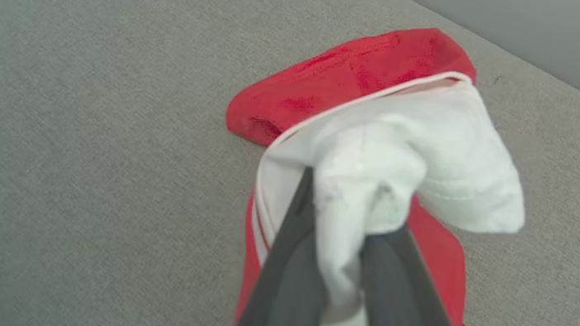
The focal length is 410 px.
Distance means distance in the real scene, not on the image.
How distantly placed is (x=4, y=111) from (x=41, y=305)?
174mm

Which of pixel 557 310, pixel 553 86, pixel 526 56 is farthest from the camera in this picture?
pixel 526 56

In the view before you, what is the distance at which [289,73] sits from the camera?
0.346 metres

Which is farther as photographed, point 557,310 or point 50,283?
point 50,283

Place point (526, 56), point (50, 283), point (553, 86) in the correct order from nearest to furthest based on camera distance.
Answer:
point (50, 283), point (553, 86), point (526, 56)

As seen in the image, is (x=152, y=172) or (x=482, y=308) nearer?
(x=482, y=308)

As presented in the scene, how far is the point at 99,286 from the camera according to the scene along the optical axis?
0.317 m

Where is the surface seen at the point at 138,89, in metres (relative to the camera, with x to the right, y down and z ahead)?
(-0.134, -0.066, 0.371)

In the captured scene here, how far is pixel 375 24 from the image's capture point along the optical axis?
402 mm

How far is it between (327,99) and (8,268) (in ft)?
0.893

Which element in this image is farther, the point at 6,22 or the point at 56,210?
the point at 6,22

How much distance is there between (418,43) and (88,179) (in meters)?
0.304

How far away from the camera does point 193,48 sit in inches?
15.21

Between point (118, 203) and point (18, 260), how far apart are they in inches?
3.21

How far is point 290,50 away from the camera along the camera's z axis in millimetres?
383

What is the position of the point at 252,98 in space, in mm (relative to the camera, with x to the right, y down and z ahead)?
(-29, -52, 322)

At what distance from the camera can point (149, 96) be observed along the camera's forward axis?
36.8cm

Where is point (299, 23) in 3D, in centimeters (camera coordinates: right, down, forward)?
(1.0, -14.1, 39.8)

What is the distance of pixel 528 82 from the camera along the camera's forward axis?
1.252ft

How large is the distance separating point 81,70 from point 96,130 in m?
0.067

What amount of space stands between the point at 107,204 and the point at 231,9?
217mm

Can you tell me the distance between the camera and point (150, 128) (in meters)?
0.356

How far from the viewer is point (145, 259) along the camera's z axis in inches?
12.57
